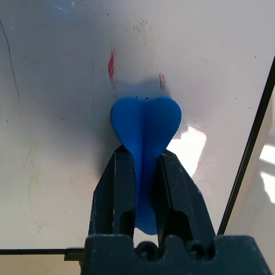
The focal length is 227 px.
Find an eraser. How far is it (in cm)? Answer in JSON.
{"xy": [145, 123], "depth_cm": 10.9}
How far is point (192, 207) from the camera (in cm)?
7.9
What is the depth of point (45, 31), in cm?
10.6
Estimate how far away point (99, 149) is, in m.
0.141
